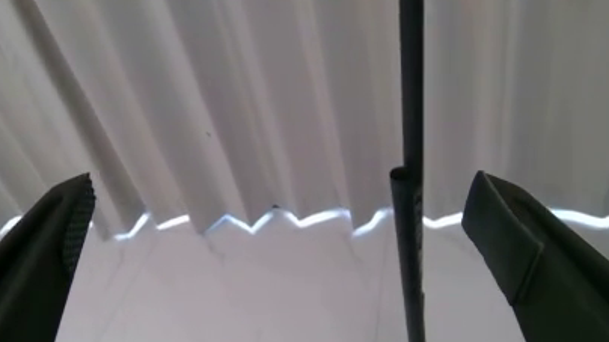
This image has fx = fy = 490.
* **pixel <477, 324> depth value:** 116.3 cm
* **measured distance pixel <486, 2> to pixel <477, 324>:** 69.8 cm
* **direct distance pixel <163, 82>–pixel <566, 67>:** 89.3 cm
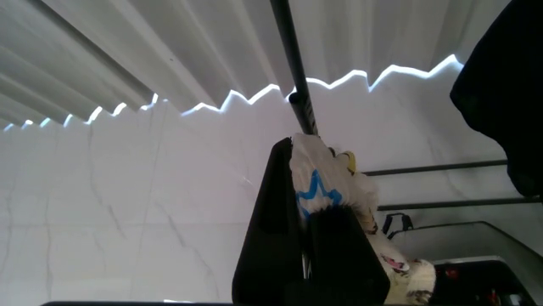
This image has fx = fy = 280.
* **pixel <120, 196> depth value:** 133.1 cm
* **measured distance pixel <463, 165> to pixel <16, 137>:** 234.5 cm
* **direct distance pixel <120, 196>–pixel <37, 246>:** 50.1 cm
